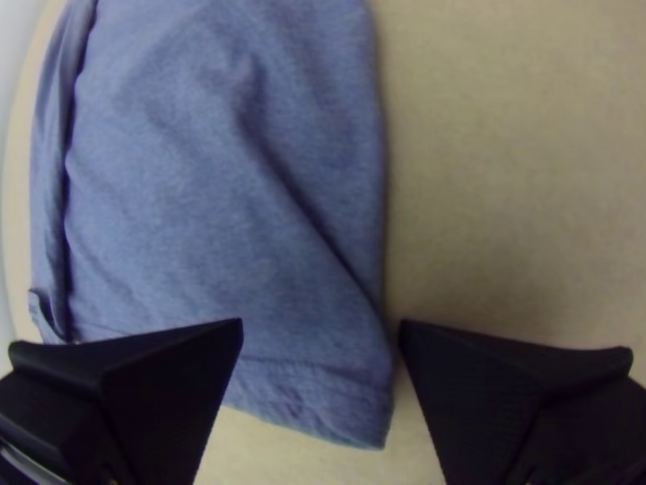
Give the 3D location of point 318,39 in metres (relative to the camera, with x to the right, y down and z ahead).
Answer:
(-0.001, -0.083, 0.108)

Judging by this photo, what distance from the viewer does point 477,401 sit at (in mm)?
61

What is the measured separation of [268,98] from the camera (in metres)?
0.118

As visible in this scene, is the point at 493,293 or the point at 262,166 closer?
the point at 493,293

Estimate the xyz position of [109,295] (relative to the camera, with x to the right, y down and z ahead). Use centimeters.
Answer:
(-14.2, 3.4, 16.8)

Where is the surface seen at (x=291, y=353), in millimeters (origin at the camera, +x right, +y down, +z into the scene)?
(-14, 48, 128)

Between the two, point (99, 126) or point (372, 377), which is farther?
point (99, 126)

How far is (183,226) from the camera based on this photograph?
0.139 meters

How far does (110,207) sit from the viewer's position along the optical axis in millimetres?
157

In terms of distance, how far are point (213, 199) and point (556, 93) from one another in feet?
0.495

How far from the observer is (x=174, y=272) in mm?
144

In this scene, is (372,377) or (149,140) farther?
(149,140)

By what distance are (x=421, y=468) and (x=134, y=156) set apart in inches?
8.78

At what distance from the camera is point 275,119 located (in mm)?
118

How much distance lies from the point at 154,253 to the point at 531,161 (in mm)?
177

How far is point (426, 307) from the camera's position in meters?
0.109

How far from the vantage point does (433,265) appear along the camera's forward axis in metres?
0.106

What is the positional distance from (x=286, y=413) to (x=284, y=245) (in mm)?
81

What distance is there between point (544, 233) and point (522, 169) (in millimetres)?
24

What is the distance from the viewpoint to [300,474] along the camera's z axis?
138mm

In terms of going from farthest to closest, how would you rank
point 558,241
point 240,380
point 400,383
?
1. point 240,380
2. point 400,383
3. point 558,241

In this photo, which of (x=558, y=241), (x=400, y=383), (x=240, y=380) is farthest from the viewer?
(x=240, y=380)

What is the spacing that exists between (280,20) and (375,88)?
0.057m
